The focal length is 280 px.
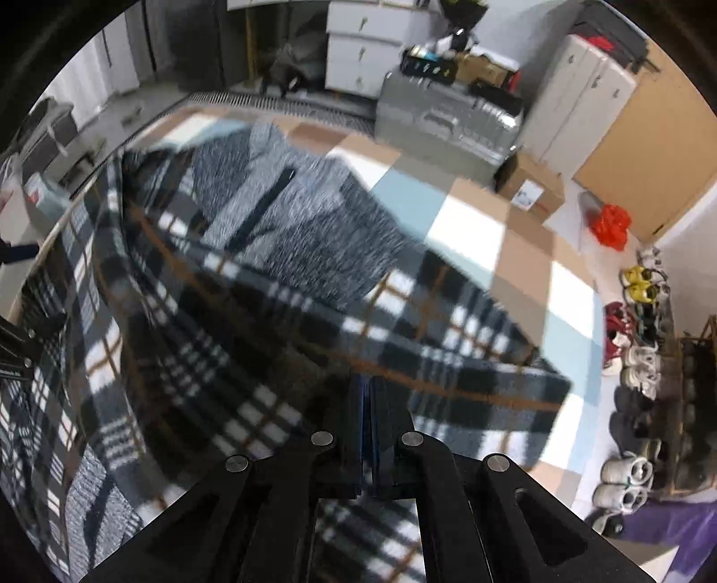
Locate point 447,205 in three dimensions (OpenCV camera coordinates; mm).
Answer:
(69, -90, 220)

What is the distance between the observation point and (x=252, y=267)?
0.462 ft

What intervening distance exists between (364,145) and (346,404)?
247 mm

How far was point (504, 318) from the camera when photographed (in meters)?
0.17

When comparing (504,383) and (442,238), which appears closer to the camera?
(504,383)

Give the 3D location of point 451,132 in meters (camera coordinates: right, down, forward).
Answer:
(0.255, -0.539, 0.681)

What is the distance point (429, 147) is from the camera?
2.526ft

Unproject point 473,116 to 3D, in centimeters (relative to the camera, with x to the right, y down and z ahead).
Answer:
(30.3, -55.1, 60.3)

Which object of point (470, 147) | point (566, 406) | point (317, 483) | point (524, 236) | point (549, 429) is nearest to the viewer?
point (317, 483)

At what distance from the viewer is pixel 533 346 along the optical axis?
152mm

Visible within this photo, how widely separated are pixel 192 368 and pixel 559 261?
29.8 cm

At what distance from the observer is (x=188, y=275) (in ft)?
0.43

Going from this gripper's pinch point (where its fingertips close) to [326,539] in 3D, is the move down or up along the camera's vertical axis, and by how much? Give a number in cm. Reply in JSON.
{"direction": "down", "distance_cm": 7.0}

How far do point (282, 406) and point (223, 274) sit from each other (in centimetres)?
7.7

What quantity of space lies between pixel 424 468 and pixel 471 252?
17.7 centimetres

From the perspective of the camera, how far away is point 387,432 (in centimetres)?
8.2

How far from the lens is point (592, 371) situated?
17.8 centimetres

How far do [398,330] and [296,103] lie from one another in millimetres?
1284

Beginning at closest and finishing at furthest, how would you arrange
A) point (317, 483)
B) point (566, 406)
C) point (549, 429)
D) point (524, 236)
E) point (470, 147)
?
point (317, 483), point (549, 429), point (566, 406), point (524, 236), point (470, 147)

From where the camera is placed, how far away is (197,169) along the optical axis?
0.18 m

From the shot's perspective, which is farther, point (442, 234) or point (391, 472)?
point (442, 234)

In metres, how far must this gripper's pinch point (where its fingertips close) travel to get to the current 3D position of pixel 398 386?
0.02

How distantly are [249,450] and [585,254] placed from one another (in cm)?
118.9

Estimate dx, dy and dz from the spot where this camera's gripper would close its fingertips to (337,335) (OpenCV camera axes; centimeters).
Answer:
(-1.6, -2.3, 1.4)

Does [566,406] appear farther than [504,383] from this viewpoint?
Yes

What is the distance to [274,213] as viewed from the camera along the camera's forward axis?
0.587ft

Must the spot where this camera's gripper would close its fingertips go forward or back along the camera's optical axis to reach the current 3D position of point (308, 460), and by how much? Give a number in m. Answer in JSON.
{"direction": "back", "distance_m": 0.064}
